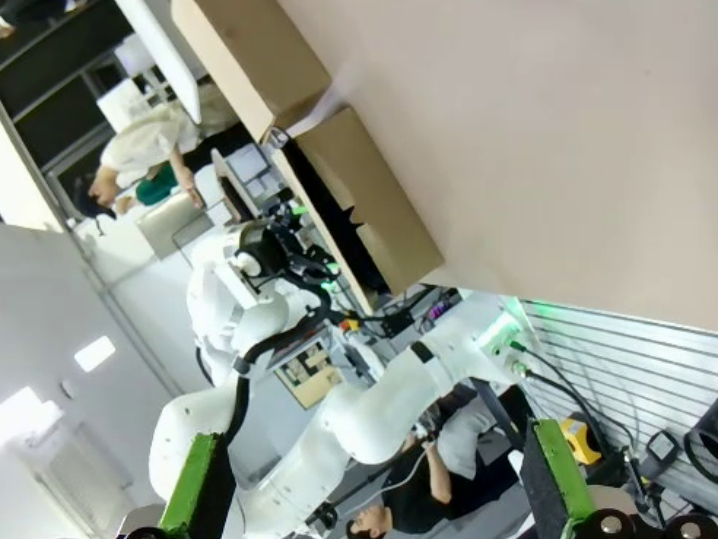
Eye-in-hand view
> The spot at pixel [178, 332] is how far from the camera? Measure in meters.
It's 5.768 meters away.
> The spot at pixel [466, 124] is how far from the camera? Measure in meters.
It's 0.449 meters away.
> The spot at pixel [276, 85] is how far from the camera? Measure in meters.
It's 0.624 meters away.
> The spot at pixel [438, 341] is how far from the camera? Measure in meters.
It's 0.946 meters away.
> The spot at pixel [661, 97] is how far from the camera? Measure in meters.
It's 0.247 meters away.
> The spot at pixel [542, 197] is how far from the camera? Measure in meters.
It's 0.416 meters away.
